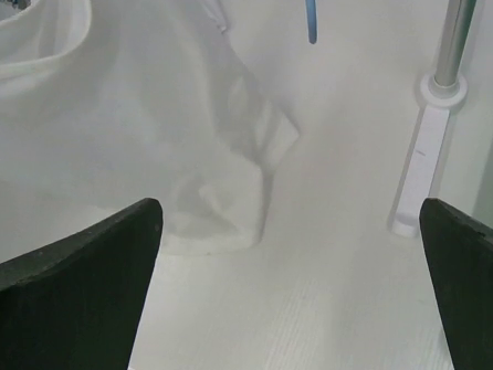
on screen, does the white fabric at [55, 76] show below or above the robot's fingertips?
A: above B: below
A
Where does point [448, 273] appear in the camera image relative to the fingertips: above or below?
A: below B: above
A
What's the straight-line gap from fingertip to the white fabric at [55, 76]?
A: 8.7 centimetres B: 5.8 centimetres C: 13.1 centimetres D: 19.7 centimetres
D
